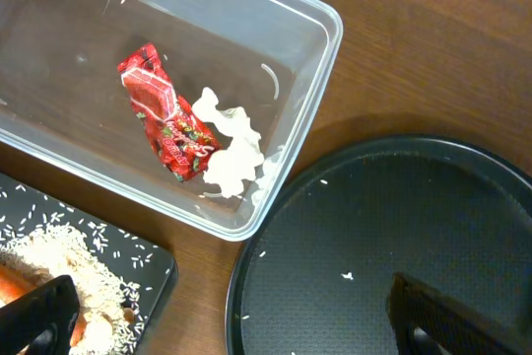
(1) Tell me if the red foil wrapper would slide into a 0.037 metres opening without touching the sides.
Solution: no
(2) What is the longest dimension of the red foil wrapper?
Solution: approximately 0.128 metres
